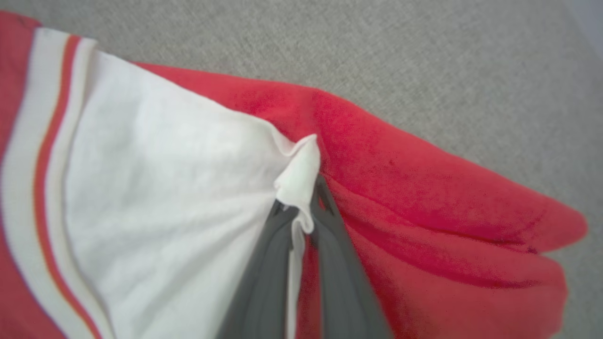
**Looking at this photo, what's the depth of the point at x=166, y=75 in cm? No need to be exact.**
10

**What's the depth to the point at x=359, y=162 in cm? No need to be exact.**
10

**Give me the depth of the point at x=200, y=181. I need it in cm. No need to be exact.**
9

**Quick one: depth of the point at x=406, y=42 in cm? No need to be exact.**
11

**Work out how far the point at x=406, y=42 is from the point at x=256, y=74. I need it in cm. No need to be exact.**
8

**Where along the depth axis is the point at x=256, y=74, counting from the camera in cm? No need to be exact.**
10

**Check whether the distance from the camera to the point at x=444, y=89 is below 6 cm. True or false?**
False.

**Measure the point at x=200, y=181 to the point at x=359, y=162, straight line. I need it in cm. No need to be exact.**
7

